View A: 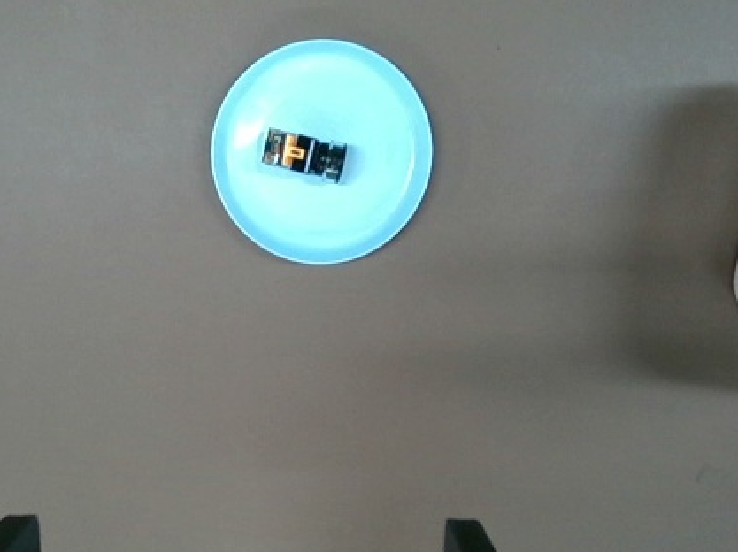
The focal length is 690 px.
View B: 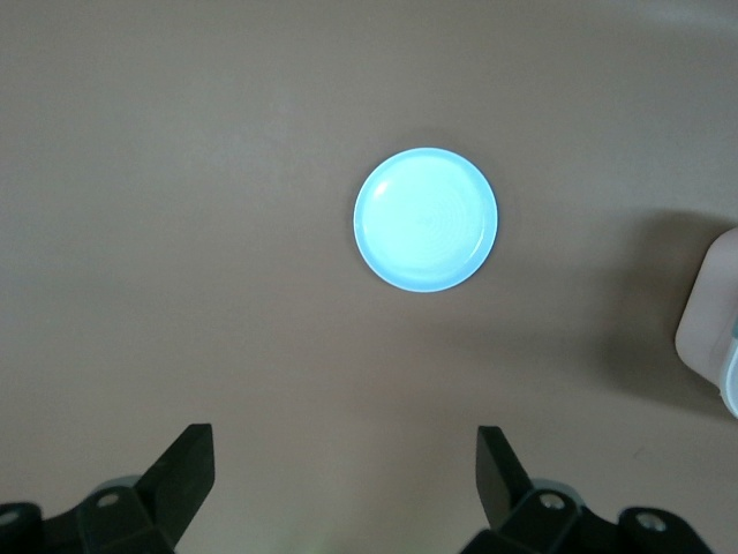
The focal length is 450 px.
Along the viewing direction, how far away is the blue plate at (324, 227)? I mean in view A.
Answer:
59.8 centimetres
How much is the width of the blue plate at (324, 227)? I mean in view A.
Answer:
18.7 centimetres
